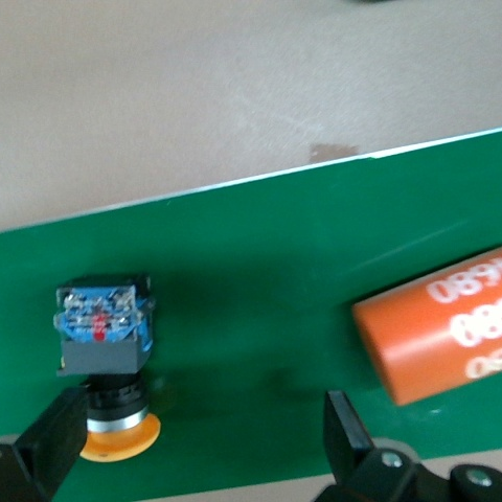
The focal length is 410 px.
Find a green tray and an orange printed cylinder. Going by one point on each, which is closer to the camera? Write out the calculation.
Green tray: pixel (259, 264), depth ≈ 18.7 cm
Orange printed cylinder: pixel (487, 314), depth ≈ 15.7 cm
Depths: 15.7 < 18.7
Closer: orange printed cylinder
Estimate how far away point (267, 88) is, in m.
0.242
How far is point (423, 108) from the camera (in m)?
0.238
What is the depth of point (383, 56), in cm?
23.6
